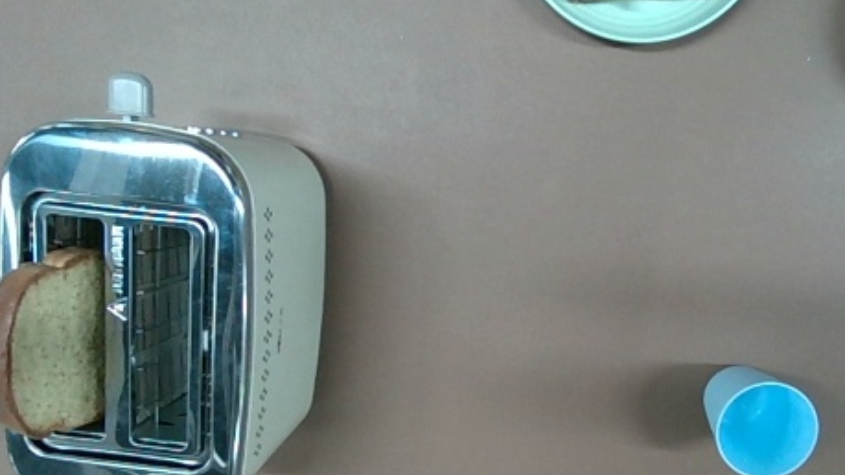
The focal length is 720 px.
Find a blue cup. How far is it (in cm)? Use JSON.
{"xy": [763, 420], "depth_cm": 59.0}
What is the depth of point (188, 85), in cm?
58.1
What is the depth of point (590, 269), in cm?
60.2
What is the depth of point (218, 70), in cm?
57.8
